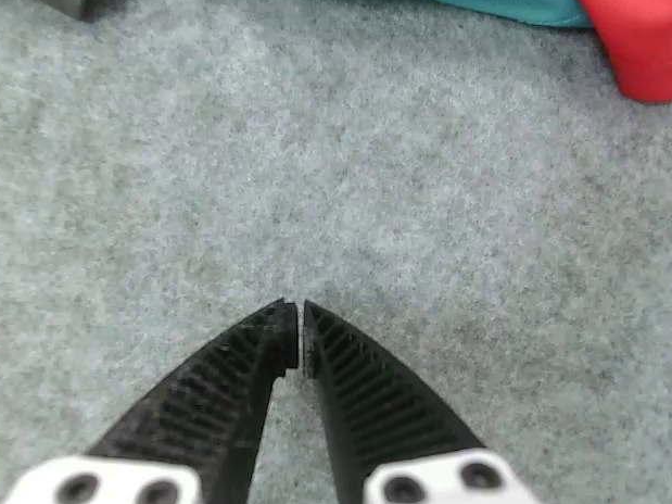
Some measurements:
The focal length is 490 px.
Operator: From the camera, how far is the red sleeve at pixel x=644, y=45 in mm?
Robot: 128
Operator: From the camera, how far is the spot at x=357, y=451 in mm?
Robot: 84
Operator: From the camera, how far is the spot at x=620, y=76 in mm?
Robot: 144
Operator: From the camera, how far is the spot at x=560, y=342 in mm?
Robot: 144
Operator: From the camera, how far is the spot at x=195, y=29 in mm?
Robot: 139
